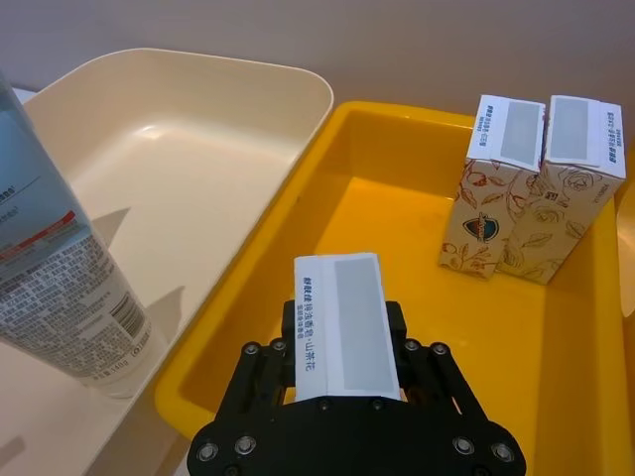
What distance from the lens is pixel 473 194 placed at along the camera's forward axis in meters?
0.212

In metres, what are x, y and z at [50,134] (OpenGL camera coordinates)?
(-0.235, 0.091, -0.338)

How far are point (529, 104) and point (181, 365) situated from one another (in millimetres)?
227

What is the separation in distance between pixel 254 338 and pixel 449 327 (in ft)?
0.401

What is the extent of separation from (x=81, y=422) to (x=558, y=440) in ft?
0.844

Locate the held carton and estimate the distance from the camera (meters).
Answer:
(337, 298), 0.149 meters

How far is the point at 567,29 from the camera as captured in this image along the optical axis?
0.740ft

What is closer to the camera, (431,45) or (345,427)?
(345,427)

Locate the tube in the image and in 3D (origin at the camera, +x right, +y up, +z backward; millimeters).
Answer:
(50,269), at (-115, -13, -165)

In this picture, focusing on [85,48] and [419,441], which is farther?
[85,48]

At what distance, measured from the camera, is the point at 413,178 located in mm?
311

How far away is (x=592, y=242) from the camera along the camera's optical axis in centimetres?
19.8

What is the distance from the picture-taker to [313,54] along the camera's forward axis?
0.303m

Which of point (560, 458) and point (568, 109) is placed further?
point (568, 109)

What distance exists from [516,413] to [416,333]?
6.8cm

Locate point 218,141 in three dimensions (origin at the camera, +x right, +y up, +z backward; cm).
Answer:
(-10.0, 9.6, -38.6)

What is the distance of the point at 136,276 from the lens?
0.295m

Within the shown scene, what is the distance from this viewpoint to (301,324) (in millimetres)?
145

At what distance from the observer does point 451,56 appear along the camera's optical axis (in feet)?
0.860
